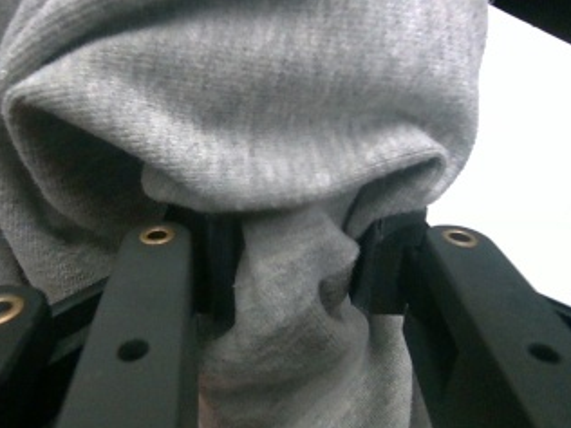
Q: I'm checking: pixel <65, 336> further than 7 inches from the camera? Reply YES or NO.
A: NO
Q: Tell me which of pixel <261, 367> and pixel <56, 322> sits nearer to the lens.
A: pixel <56, 322>
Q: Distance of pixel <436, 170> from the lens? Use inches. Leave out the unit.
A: 3.3
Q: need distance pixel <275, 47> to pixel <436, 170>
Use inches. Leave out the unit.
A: 1.6
